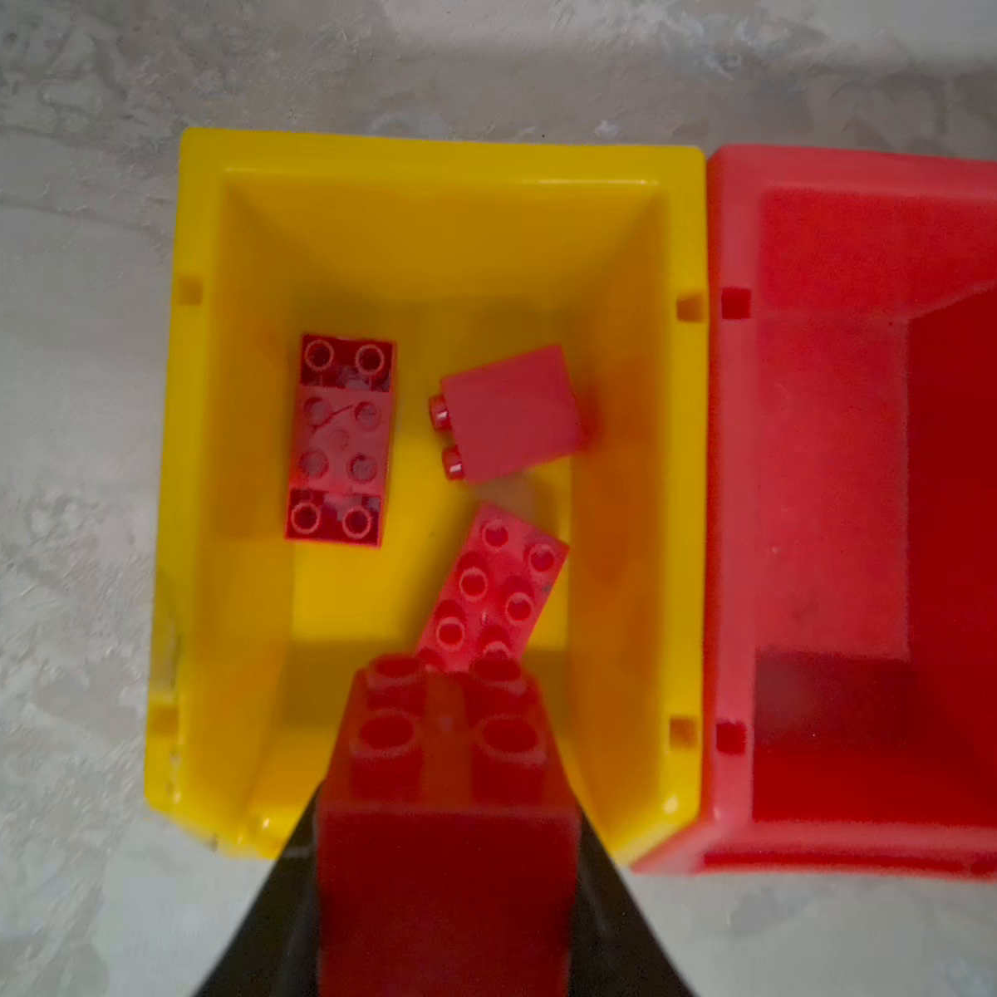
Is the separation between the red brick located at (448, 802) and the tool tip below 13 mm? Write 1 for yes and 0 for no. 0
